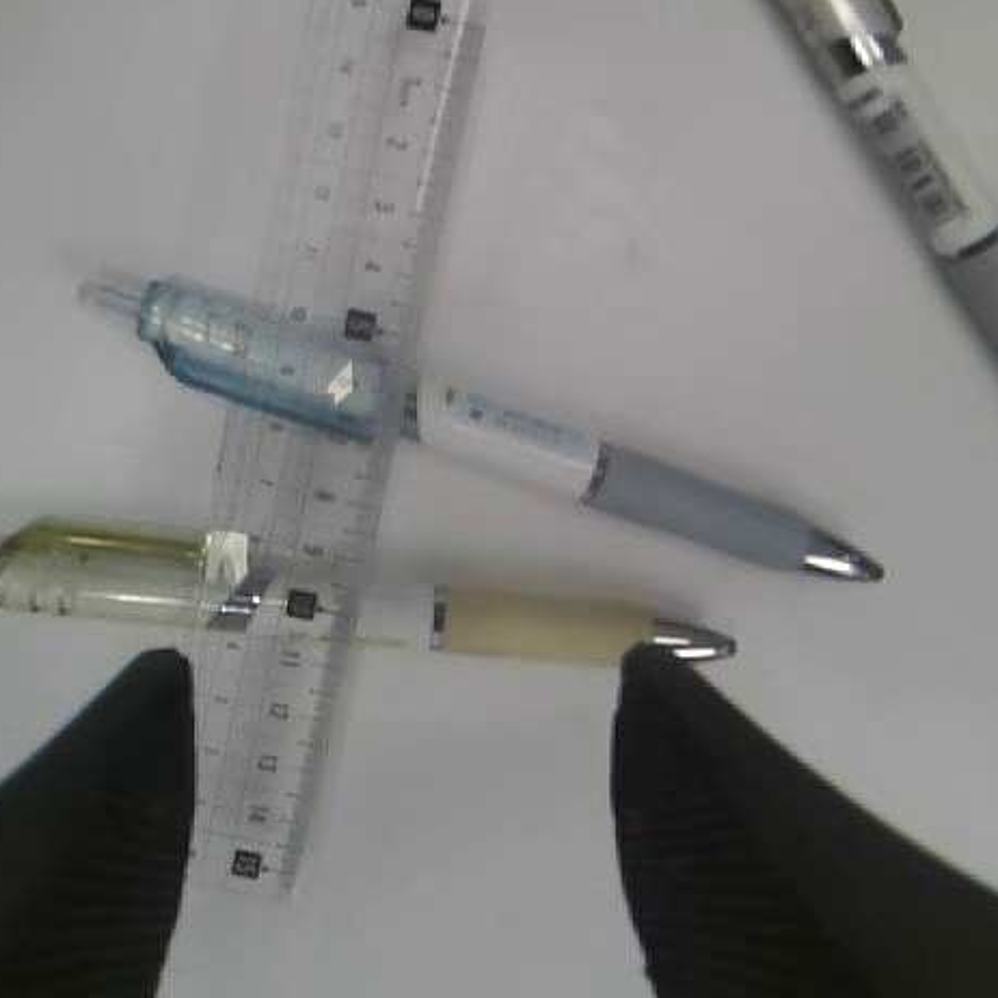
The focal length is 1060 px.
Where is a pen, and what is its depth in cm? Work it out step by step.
Location: (268, 366)
Edge pixels: (83, 298), (882, 571)
Size in pixels = √((882 - 83)² + (571 - 298)²) = 844 px
True size ≈ 14.9 cm
Distance from the camera = focal length × true size / size in pixels = 1060 × 14.9 / 844 = 18.7 cm
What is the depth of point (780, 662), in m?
0.197
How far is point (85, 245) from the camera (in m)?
0.186
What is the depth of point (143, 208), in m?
0.185
